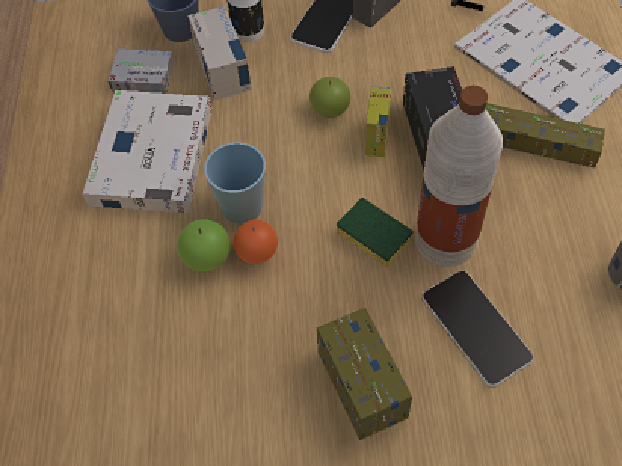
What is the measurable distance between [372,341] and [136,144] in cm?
48.1

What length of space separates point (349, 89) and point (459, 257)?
357 mm

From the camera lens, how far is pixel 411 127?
128.1 centimetres

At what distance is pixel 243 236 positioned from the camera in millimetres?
1134

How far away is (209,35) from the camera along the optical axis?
1.31 metres

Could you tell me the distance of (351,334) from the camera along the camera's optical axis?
40.55 inches

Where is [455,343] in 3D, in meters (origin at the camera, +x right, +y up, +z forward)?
(0.188, -0.143, 1.095)

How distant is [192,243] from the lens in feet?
3.67

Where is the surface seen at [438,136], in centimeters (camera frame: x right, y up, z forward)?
(14.9, 11.3, 96.8)

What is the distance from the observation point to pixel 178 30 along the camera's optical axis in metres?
1.37

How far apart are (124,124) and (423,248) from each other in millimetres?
489

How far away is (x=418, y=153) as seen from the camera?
1.26 meters

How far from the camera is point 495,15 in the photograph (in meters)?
1.40

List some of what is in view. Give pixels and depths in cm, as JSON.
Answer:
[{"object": "phone", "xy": [477, 329], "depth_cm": 110.1}, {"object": "box", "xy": [363, 373], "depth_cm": 100.3}]
